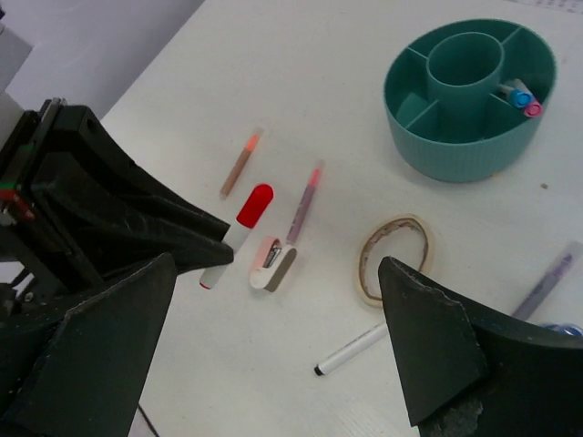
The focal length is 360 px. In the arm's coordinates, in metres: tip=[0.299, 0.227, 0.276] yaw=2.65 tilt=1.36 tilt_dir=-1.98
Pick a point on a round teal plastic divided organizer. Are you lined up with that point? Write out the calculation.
Round teal plastic divided organizer: pixel (456, 127)
Spot straight below the gripper: (375, 342)
Error right in the image ≈ 0.113 m
Error up in the image ≈ 0.196 m
Image right, in the arm's axes = (cos(yaw), sin(yaw)) = (cos(2.65), sin(2.65)) = (-0.882, 0.472)
Image up, in the arm's axes = (-sin(yaw), cos(yaw)) = (-0.472, -0.882)
Move = error right × image right + error up × image up = 0.113 × (-0.882, 0.472) + 0.196 × (-0.472, -0.882) = (-0.192, -0.120) m
New position = tip + move = (0.299, 0.227) + (-0.192, -0.120) = (0.107, 0.107) m
Length of the move = √((-0.192)² + (-0.120)²) = 0.226 m
Lined up (within 0.02 m)? 0.226 ≥ 0.02, so no
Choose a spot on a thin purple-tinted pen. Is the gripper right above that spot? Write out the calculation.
Thin purple-tinted pen: pixel (314, 179)
Spot straight below the gripper: (375, 342)
Error right in the image ≈ -0.056 m
Error up in the image ≈ 0.205 m
Image right, in the arm's axes = (cos(yaw), sin(yaw)) = (cos(2.65), sin(2.65)) = (-0.882, 0.472)
Image up, in the arm's axes = (-sin(yaw), cos(yaw)) = (-0.472, -0.882)
Move = error right × image right + error up × image up = -0.056 × (-0.882, 0.472) + 0.205 × (-0.472, -0.882) = (-0.047, -0.207) m
New position = tip + move = (0.299, 0.227) + (-0.047, -0.207) = (0.252, 0.020) m
Length of the move = √((-0.047)² + (-0.207)²) = 0.212 m
Lined up (within 0.02 m)? 0.212 ≥ 0.02, so no
